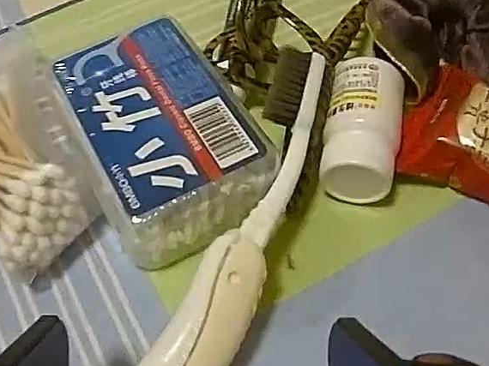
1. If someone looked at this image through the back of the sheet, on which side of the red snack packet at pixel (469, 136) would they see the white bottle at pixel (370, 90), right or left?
right
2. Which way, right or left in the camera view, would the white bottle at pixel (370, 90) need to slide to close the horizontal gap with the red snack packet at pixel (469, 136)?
right
